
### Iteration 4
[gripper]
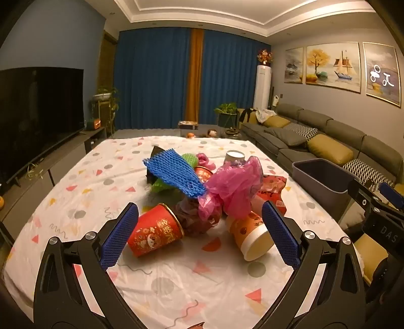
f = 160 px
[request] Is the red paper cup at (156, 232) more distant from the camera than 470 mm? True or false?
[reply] false
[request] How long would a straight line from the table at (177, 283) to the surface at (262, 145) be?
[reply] 2090 mm
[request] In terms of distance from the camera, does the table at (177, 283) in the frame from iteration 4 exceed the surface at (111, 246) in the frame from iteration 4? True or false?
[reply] true

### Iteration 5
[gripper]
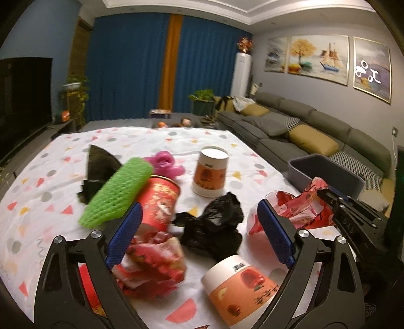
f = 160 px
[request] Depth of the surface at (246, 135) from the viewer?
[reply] 1827 mm
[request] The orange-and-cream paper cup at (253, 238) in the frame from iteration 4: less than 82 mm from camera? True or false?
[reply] false

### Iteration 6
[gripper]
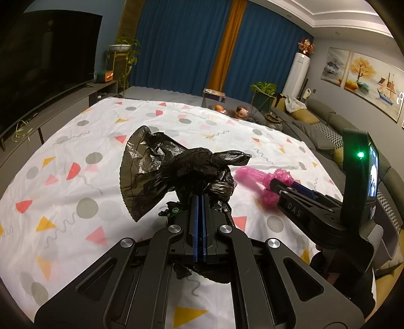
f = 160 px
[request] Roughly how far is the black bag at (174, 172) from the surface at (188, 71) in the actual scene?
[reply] 3090 mm
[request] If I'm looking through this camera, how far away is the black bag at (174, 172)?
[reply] 115 mm
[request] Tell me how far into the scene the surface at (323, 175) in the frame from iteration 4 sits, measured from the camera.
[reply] 498 mm
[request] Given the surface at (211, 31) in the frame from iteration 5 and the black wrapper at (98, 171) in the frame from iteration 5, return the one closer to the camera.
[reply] the black wrapper at (98, 171) in the frame from iteration 5
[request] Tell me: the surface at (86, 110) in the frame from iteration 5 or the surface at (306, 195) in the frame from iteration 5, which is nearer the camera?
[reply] the surface at (306, 195) in the frame from iteration 5
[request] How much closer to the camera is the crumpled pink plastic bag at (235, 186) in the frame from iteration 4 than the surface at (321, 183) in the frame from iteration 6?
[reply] 109 mm
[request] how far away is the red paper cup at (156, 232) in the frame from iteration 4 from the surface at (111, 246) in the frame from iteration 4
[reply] 144 mm
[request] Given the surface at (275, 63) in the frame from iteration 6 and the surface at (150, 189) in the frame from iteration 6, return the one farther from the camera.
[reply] the surface at (275, 63) in the frame from iteration 6
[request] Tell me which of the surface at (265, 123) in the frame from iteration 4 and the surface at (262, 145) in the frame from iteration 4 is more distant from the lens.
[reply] the surface at (265, 123) in the frame from iteration 4
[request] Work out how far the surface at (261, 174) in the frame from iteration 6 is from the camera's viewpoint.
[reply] 231 mm
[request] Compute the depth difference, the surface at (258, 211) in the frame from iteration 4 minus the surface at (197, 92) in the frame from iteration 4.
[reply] -2846 mm
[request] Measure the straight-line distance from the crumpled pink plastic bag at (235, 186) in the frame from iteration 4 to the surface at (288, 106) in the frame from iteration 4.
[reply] 2956 mm
